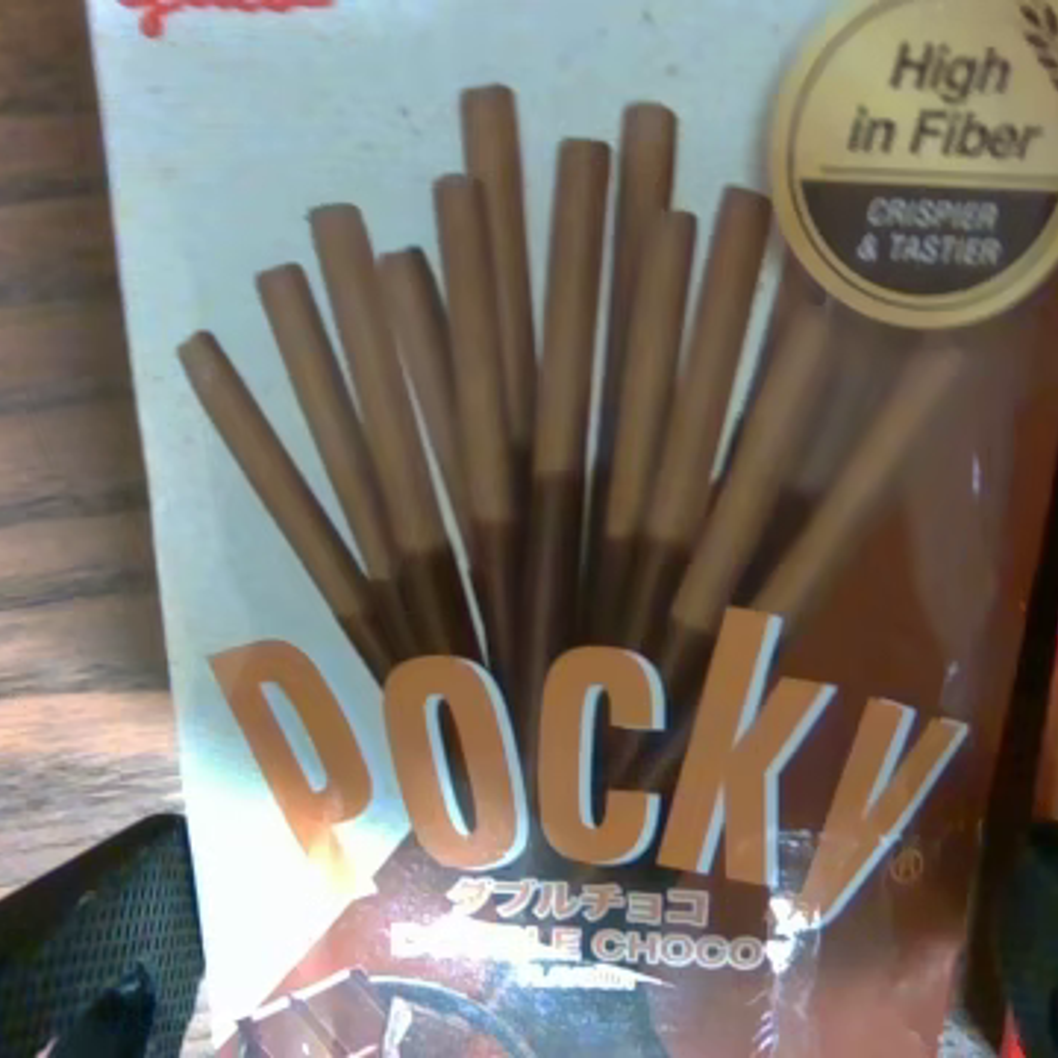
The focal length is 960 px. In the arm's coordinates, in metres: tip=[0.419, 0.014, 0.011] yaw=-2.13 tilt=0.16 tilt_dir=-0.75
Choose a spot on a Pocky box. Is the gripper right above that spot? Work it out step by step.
Pocky box: pixel (606, 277)
Spot straight below the gripper: (587, 867)
Offset right in the image: about 0.001 m
Offset up in the image: about 0.057 m
Image right, in the arm's axes = (cos(yaw), sin(yaw)) = (cos(-2.13), sin(-2.13)) = (-0.531, -0.848)
Image up, in the arm's axes = (-sin(yaw), cos(yaw)) = (0.848, -0.531)
Move = offset right * image right + offset up * image up = 0.001 * (-0.531, -0.848) + 0.057 * (0.848, -0.531) = (0.048, -0.031) m
Goal = tip + move = (0.419, 0.014) + (0.048, -0.031) = (0.467, -0.017) m
Distance to move = sqrt(0.048^2 + (-0.031)^2) = 0.057 m
Lined up (within 0.02 m)? 0.057 >= 0.02, so no
